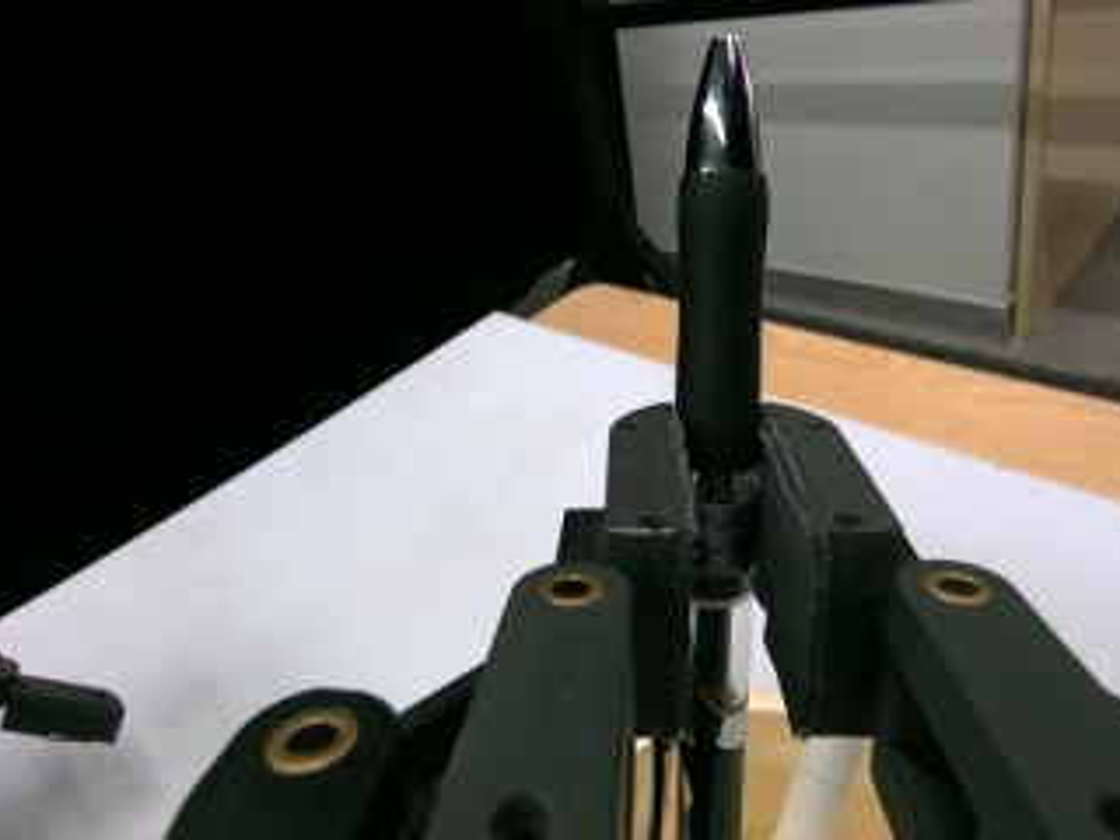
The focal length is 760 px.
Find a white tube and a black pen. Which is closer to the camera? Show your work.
White tube: at (827, 761), depth ≈ 15.7 cm
Black pen: at (726, 190), depth ≈ 8.8 cm
Comparison: 8.8 < 15.7
Closer to the camera: black pen
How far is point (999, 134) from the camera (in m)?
1.31
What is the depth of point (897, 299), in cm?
161.3
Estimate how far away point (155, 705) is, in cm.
35.5
